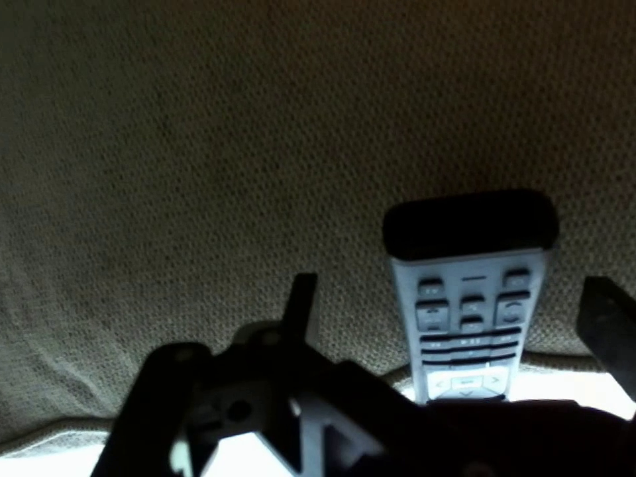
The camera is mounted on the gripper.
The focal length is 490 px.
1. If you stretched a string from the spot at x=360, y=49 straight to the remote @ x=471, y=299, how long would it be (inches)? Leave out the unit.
4.2
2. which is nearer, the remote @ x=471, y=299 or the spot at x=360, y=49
remote @ x=471, y=299
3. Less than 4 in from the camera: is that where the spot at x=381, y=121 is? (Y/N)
N.
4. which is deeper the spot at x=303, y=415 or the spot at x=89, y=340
spot at x=89, y=340
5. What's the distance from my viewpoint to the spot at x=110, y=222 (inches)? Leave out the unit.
9.0
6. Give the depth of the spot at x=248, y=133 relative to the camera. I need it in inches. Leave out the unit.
8.1
